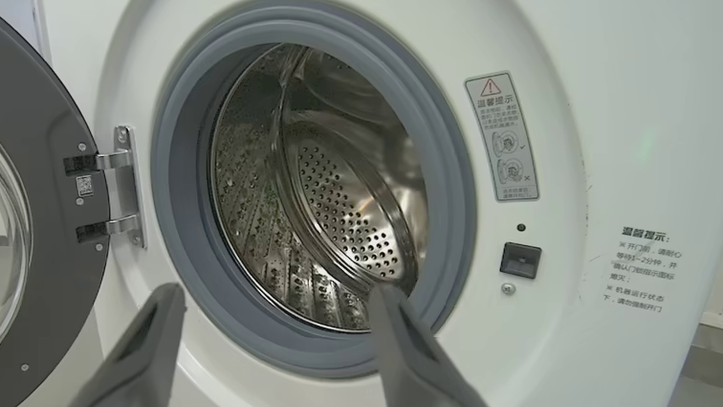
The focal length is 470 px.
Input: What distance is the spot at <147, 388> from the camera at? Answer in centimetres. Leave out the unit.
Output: 7.3
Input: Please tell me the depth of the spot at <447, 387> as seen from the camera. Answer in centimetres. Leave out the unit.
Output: 7.7
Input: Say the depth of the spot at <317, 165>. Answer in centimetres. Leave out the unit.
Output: 83.7
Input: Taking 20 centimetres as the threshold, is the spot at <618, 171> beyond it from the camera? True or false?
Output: True
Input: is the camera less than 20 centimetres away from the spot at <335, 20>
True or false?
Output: False
